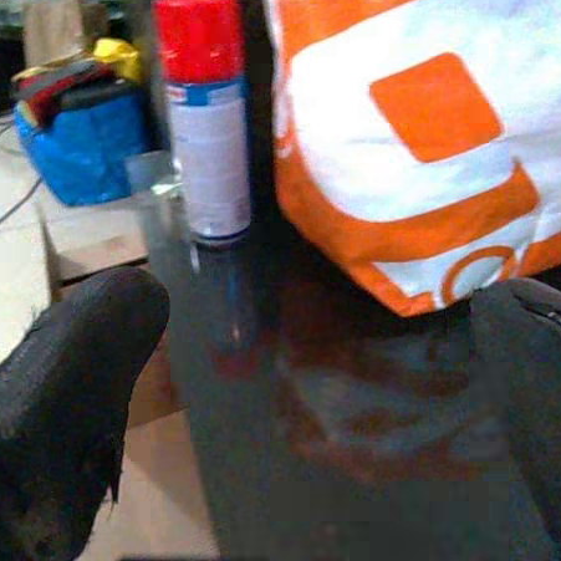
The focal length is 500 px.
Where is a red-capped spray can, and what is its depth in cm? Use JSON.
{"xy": [199, 26], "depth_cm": 33.5}
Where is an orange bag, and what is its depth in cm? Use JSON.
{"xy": [473, 112], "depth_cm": 28.1}
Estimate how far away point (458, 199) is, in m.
0.310
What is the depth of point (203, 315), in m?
0.396
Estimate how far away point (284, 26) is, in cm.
31.2
